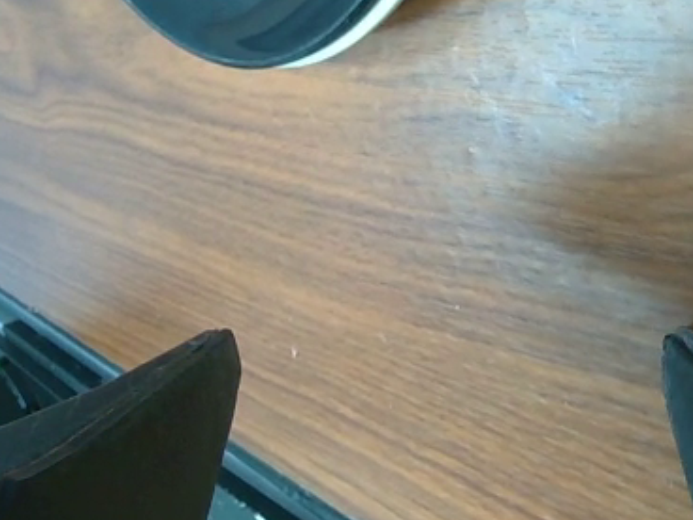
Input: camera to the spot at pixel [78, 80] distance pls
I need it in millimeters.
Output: 310 mm.
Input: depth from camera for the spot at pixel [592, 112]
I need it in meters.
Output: 0.137 m.
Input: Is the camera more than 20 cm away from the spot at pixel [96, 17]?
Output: Yes.
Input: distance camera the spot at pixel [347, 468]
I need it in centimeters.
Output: 26.9 cm.
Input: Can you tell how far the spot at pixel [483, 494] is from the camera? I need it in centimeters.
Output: 21.4 cm.
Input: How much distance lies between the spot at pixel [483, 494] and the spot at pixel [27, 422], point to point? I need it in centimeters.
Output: 14.6 cm.
